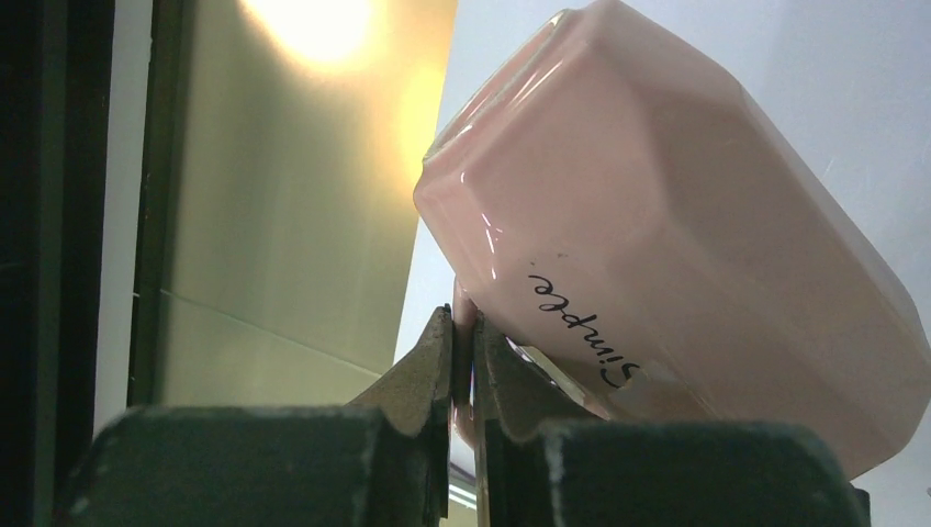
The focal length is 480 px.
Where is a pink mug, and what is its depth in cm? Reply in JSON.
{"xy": [658, 251], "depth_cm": 8.8}
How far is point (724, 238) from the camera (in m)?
0.09
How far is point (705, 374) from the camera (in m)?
0.10
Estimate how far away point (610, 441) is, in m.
0.03
